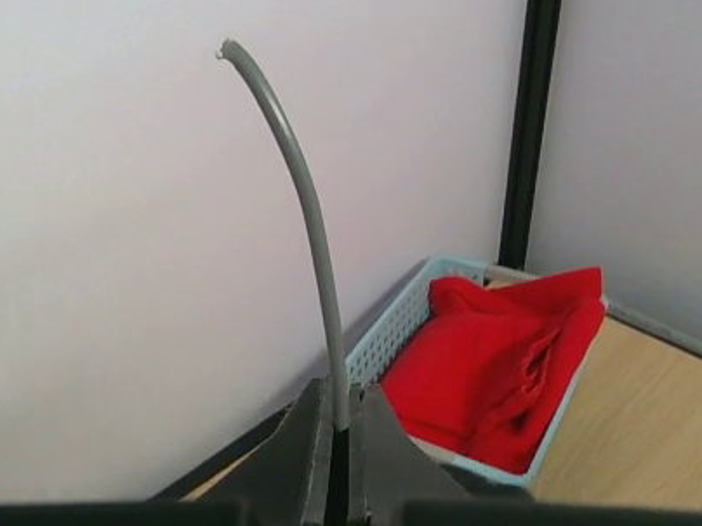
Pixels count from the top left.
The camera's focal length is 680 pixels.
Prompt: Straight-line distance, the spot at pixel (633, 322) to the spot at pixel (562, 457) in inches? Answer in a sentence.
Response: The spot at pixel (633, 322) and the spot at pixel (562, 457) are 12.0 inches apart.

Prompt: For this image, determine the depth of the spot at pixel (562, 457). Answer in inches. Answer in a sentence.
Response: Relative to the camera, the spot at pixel (562, 457) sits at a depth of 26.0 inches.

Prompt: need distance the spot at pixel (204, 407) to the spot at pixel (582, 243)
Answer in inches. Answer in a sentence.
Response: The distance from the spot at pixel (204, 407) to the spot at pixel (582, 243) is 21.3 inches.

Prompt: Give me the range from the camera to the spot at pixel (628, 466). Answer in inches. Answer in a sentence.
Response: Along the camera's viewing axis, the spot at pixel (628, 466) is 25.6 inches out.

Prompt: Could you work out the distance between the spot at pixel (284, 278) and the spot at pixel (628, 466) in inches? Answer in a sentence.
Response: Measured in 3D, the distance from the spot at pixel (284, 278) to the spot at pixel (628, 466) is 15.1 inches.

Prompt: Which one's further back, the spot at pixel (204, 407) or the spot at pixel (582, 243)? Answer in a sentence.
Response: Looking at the spot at pixel (204, 407) and the spot at pixel (582, 243), the one further back is the spot at pixel (582, 243).

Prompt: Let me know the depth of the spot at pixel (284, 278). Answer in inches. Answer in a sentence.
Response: Looking through the camera, the spot at pixel (284, 278) is about 26.8 inches away.

